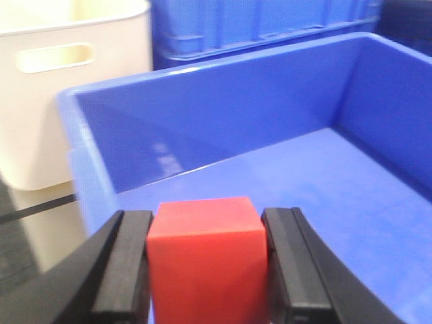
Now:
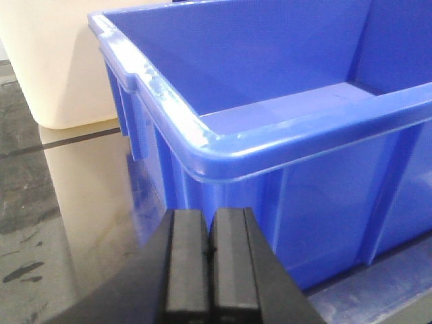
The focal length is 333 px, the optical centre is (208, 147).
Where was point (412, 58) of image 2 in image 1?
[397, 114]
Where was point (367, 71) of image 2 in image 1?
[352, 116]
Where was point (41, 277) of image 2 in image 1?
out of view
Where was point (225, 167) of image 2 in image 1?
out of view
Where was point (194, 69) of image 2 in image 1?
[175, 133]
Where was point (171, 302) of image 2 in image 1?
on the gripper
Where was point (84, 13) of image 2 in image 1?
[54, 83]
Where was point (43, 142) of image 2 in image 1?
[15, 208]
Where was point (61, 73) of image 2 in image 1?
[32, 141]
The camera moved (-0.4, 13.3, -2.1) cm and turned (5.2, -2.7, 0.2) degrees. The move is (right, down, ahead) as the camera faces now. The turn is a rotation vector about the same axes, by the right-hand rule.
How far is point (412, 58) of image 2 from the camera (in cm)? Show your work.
Same point in image 1: (397, 114)
Lens distortion: small
Without the rotation = (397, 114) rotated by (-5.2, 2.7, -0.2) degrees = (417, 143)
Shift in y = 143 - 58 = 85 px
Pixels from centre = 143 - 147 = -4 px
Depth = (focal length · move down - pixels from centre · move ahead) / shift = (333 · 13.3 - (-4) · (-2.1)) / 85 = (4428.9 - 8.4) / 85 = 4420.5 / 85 = 52.0 cm
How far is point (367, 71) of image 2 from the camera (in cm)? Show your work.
Same point in image 1: (352, 116)
Lens distortion: small
Without the rotation = (352, 116) rotated by (-5.2, 2.7, -0.2) degrees = (370, 145)
Shift in y = 145 - 71 = 74 px
Pixels from centre = 145 - 147 = -2 px
Depth = (focal length · move down - pixels from centre · move ahead) / shift = (333 · 13.3 - (-2) · (-2.1)) / 74 = (4428.9 - 4.2) / 74 = 4424.7 / 74 = 59.8 cm
